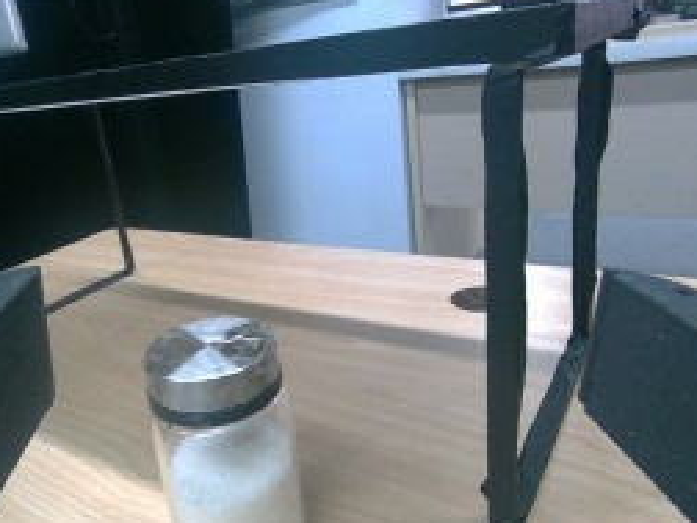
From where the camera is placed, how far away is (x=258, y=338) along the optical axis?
1.005 feet

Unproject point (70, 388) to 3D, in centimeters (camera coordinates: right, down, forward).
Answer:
(-26.2, 12.1, 53.9)

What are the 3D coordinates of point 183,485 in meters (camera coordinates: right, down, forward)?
(-0.082, 0.112, 0.294)

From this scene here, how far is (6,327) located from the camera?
3.15 inches

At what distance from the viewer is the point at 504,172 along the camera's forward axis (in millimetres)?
278

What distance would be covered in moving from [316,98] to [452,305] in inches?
61.40

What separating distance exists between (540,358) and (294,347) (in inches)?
8.72

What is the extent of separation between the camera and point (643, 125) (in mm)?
1594

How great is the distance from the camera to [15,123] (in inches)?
53.49

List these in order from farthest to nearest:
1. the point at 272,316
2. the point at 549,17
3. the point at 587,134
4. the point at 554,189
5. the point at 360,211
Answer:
the point at 360,211
the point at 554,189
the point at 272,316
the point at 587,134
the point at 549,17

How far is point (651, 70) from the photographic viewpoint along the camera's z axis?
5.045 feet

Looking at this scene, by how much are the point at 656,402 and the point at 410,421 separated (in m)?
0.388

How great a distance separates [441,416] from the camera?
0.472m

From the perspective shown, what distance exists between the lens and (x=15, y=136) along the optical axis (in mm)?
1360

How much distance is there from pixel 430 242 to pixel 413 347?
5.284 ft

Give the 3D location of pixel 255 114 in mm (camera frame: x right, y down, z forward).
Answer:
(-351, -552, 2232)

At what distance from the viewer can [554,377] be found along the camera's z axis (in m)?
0.504

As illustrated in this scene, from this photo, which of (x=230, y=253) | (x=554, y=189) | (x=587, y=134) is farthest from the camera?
(x=554, y=189)

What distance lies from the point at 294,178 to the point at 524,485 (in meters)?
1.950

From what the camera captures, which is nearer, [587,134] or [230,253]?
[587,134]

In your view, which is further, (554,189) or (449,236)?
(449,236)

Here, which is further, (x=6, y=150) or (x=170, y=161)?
(x=170, y=161)

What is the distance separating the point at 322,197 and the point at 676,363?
215.6 cm
